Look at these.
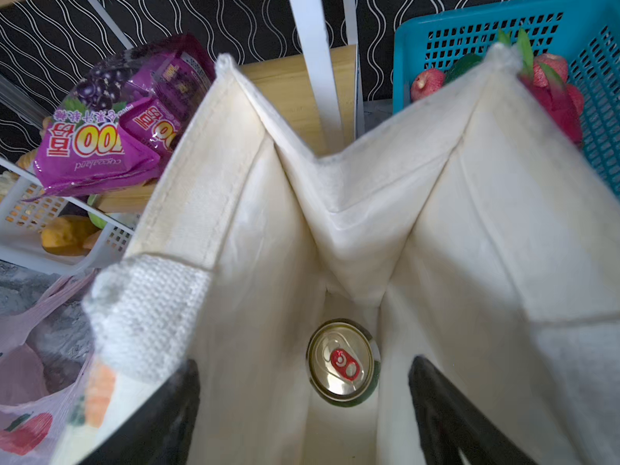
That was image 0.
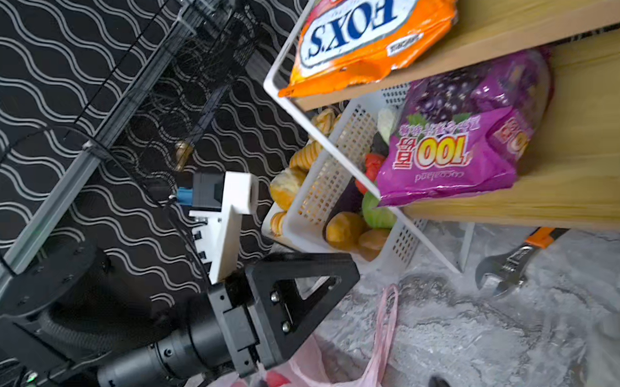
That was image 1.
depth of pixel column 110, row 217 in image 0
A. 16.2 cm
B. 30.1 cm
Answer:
B.
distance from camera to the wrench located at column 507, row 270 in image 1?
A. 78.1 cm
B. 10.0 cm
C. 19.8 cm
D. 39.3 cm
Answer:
D.
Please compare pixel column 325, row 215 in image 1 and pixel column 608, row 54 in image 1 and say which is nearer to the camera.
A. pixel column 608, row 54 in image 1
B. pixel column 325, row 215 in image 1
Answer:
A.
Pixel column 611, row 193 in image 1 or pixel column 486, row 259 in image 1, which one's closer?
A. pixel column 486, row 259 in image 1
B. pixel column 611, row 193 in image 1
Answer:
B.
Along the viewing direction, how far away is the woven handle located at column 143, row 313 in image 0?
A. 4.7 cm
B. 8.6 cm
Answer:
B.
